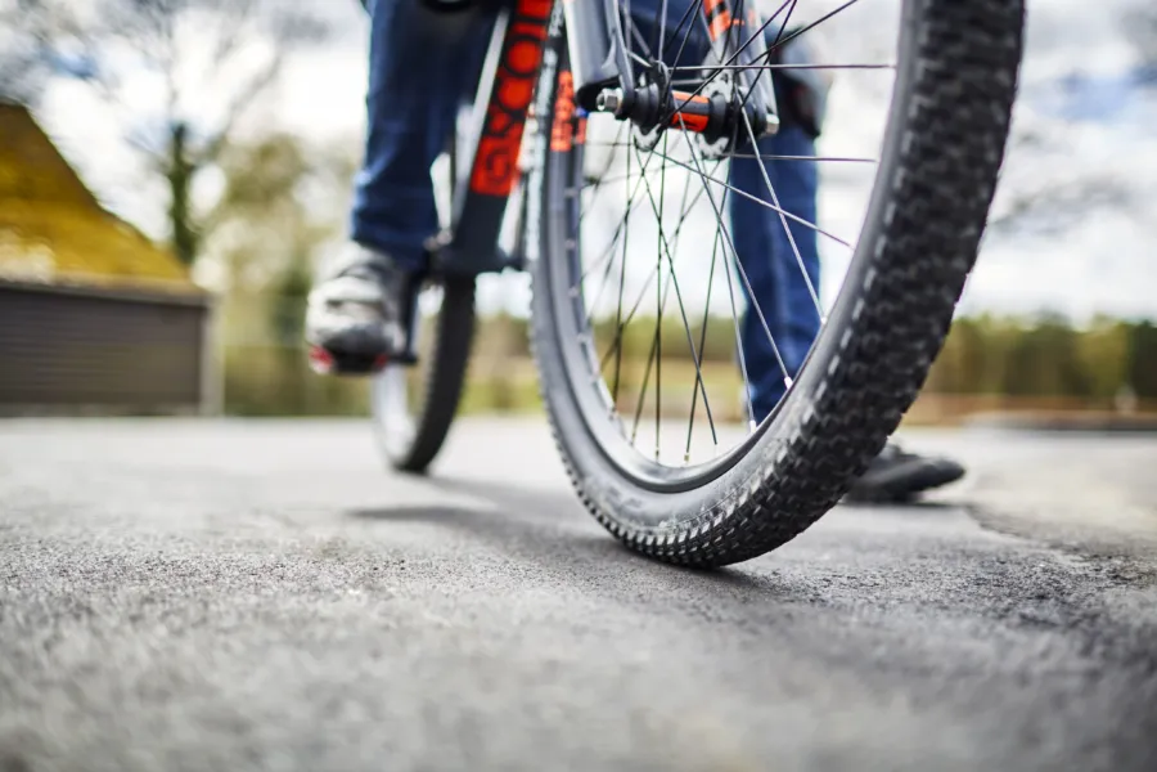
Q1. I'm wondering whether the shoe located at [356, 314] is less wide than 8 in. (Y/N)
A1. Y.

